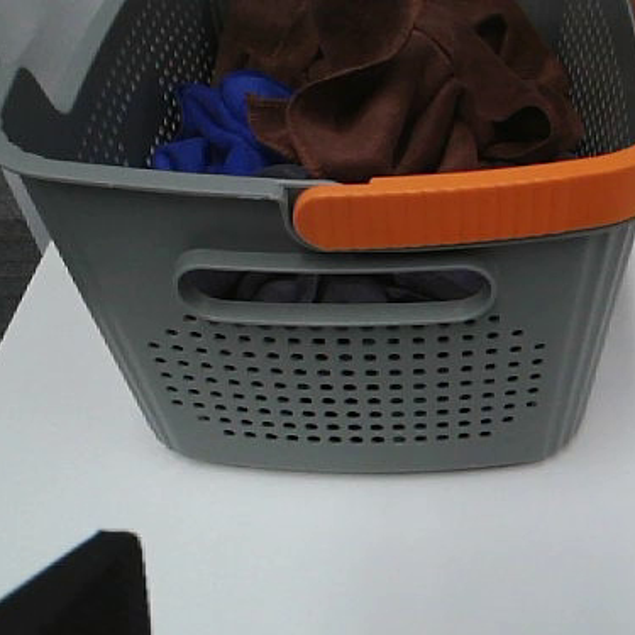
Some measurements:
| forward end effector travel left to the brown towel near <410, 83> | 0.338 m |
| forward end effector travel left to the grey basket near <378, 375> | 0.234 m |
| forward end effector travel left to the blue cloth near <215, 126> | 0.400 m |
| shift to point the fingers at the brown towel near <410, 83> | left by 0.002 m, up by 0.057 m |
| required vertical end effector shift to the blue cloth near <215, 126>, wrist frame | up by 0.032 m |
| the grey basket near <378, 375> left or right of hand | left |
